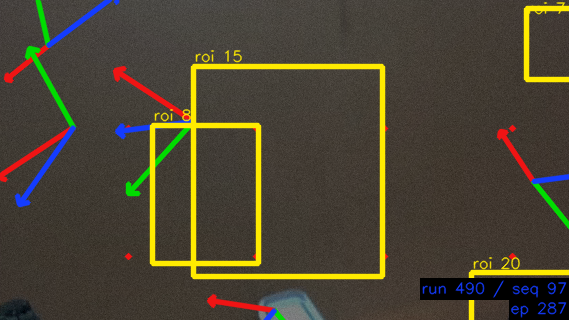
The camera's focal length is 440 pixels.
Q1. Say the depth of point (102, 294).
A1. 71.7 centimetres

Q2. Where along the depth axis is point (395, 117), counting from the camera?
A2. 80.6 centimetres

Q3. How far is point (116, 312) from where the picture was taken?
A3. 72.7 centimetres

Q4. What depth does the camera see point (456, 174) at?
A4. 85.9 centimetres

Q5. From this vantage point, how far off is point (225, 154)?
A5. 73.5 centimetres

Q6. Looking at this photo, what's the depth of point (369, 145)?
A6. 80.1 centimetres

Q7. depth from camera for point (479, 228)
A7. 89.2 centimetres

